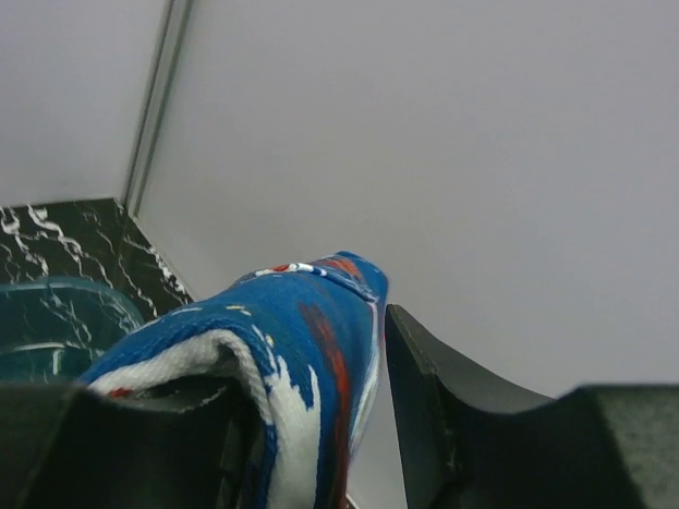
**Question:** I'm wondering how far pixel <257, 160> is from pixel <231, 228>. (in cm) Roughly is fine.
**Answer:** Around 11 centimeters

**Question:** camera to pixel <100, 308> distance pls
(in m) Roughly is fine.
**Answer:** Around 0.52 meters

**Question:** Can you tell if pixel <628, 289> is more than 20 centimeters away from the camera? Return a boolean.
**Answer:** True

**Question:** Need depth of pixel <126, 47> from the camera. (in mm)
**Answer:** Around 583 millimeters

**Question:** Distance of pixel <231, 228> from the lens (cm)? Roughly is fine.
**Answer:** Around 60 centimeters

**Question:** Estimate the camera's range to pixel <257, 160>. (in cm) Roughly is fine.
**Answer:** Around 56 centimeters

